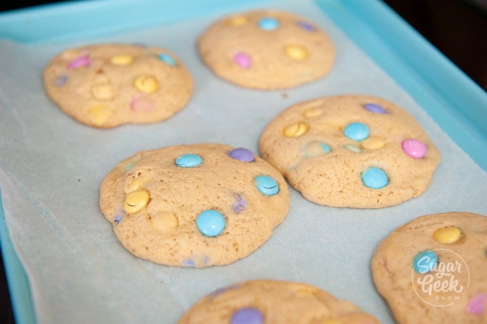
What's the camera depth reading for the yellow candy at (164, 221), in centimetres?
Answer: 34.9
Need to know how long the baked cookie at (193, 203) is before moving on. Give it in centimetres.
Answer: 8.8
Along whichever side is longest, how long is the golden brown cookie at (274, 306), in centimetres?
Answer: 7.9
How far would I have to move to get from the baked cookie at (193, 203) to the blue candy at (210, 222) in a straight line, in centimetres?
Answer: 1.4
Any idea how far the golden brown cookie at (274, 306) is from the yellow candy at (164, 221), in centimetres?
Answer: 6.6
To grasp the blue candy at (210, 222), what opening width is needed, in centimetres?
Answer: 1.3
